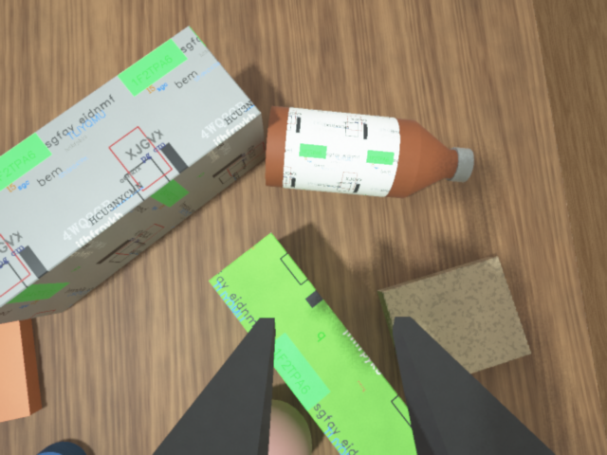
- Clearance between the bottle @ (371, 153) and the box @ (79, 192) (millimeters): 3 mm
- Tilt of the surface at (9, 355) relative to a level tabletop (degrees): 0°
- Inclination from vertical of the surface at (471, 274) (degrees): 90°
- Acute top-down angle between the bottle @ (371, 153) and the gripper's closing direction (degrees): 5°
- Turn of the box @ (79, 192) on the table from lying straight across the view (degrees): 39°
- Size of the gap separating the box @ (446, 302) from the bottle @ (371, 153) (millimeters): 74 mm
